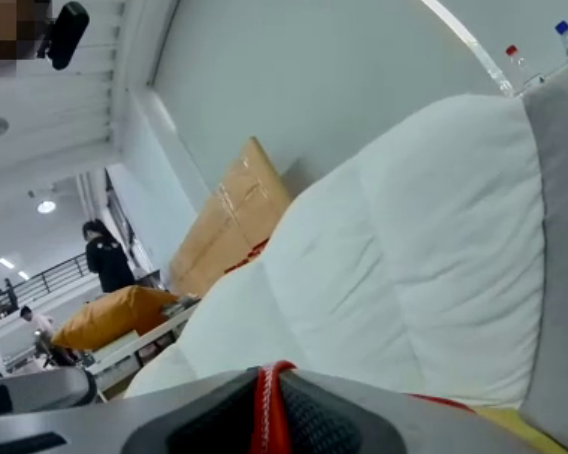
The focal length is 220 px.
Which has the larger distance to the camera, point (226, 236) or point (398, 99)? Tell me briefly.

Looks like point (226, 236).

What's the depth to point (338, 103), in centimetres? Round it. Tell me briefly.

Somewhere near 102 cm.

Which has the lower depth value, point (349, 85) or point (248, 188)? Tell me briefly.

It looks like point (349, 85) is nearer.

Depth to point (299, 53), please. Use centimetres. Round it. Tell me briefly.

Approximately 104 cm.

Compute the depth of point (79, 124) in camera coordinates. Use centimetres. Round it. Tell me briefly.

The depth is 209 cm.

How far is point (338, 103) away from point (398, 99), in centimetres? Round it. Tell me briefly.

Approximately 28 cm.

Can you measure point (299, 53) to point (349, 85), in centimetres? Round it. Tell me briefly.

Estimated: 33 cm.

